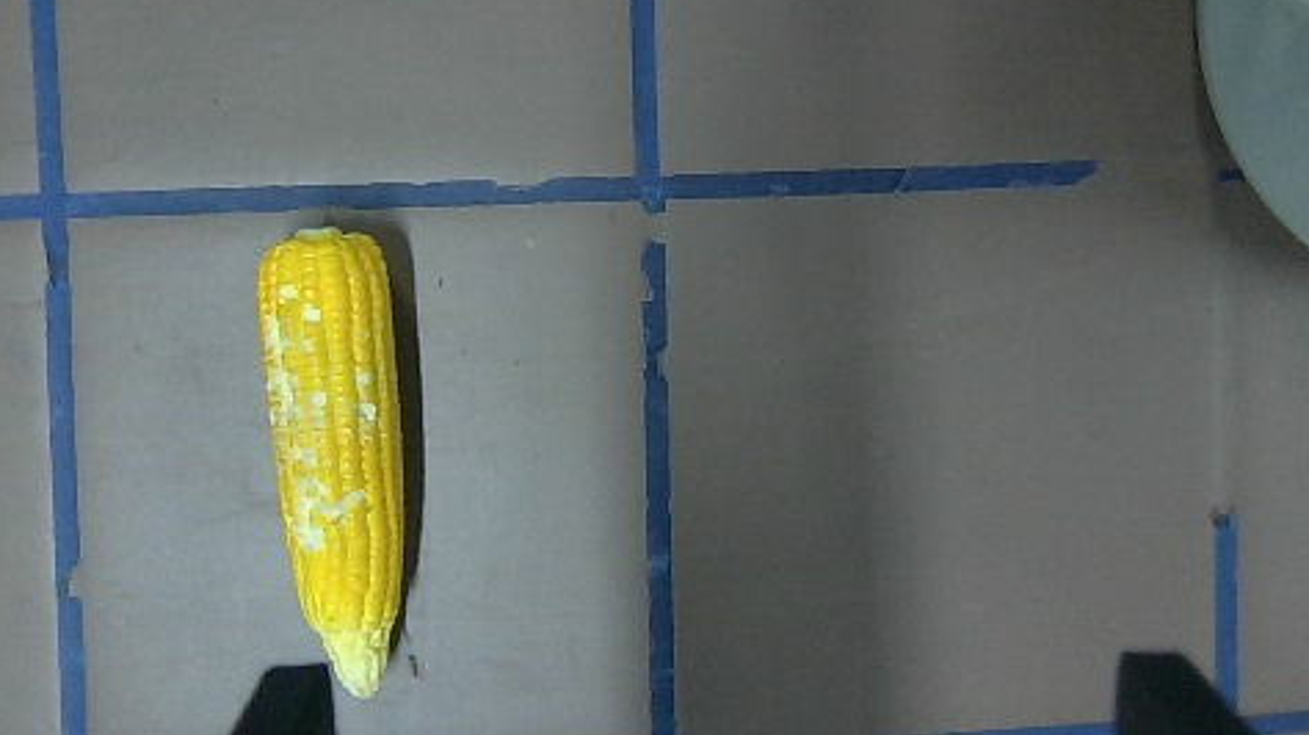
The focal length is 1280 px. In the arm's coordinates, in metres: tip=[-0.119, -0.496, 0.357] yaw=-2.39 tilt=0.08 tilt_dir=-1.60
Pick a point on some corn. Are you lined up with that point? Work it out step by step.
Corn: at (321, 280)
Spot straight below the gripper: (596, 326)
Error right in the image ~ -0.104 m
Error up in the image ~ 0.025 m
Image right, in the arm's axes = (cos(yaw), sin(yaw)) = (cos(-2.39), sin(-2.39)) = (-0.731, -0.683)
Image up, in the arm's axes = (-sin(yaw), cos(yaw)) = (0.683, -0.731)
Move = error right * image right + error up * image up = -0.104 * (-0.731, -0.683) + 0.025 * (0.683, -0.731) = (0.093, 0.053) m
New position = tip + move = (-0.119, -0.496) + (0.093, 0.053) = (-0.026, -0.443) m
Distance to move = sqrt(0.093**2 + 0.053**2) = 0.107 m
Lined up (within 0.02 m)? 0.107 >= 0.02, so no
